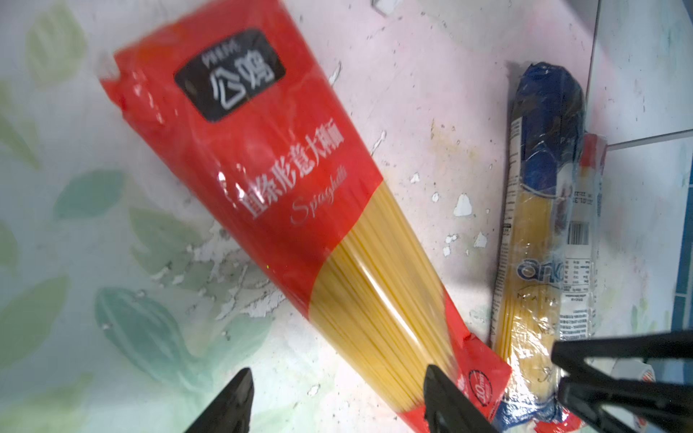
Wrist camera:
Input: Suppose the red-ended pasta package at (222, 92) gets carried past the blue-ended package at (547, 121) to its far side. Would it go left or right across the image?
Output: Right.
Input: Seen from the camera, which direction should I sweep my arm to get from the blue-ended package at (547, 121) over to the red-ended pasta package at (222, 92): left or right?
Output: Left.
